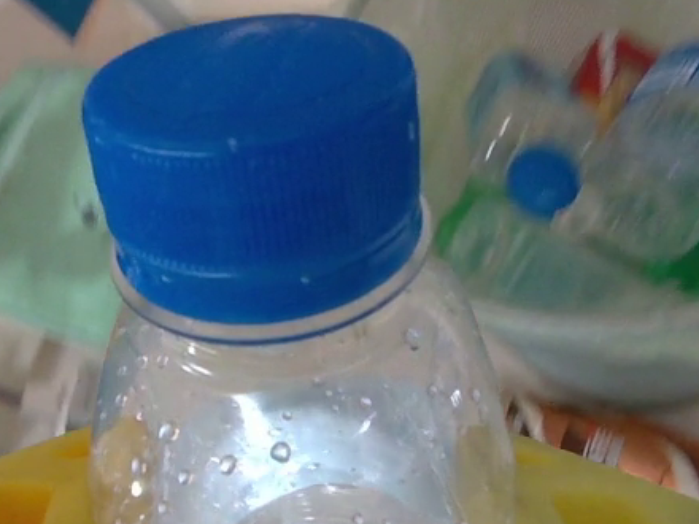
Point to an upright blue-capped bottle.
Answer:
[286, 329]

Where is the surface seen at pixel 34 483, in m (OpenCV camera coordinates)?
(-0.037, 0.026, 0.070)

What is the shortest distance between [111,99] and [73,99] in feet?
1.941

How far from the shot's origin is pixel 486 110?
35.1 cm

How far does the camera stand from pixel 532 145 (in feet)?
1.049

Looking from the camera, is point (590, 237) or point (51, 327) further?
point (51, 327)

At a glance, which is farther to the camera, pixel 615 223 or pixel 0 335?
pixel 0 335

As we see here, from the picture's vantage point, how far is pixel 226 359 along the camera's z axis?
6.4cm

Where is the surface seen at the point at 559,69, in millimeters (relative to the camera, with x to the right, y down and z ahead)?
(146, -134, 440)

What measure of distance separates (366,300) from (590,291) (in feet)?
0.930

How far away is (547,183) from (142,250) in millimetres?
264

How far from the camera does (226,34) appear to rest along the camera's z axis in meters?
0.068

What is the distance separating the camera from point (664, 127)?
31.4 centimetres

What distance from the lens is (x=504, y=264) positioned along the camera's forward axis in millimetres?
317

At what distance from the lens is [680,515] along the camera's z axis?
0.070 meters

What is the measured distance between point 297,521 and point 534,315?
18.9cm

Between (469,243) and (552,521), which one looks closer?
(552,521)

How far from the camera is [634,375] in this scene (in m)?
0.373
